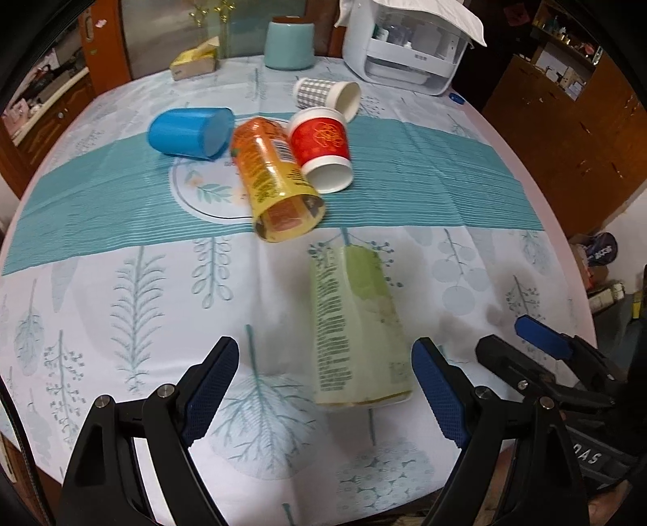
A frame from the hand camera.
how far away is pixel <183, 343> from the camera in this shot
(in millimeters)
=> ~175 mm.
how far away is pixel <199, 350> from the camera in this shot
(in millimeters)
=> ~176 mm.
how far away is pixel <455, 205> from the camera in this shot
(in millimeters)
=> ~288 mm.
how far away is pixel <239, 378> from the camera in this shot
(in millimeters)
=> ~172 mm.
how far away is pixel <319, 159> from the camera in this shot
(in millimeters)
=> ~214 mm.
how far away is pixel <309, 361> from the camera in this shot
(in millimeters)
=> ~187 mm.
